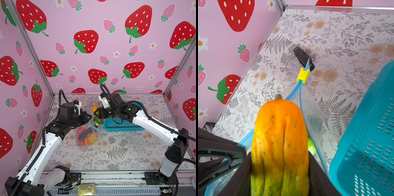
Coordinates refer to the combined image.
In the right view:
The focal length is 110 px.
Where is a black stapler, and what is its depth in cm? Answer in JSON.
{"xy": [302, 57], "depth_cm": 38.7}
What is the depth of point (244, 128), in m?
0.464
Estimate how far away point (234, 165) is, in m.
0.112
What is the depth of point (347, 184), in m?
0.204
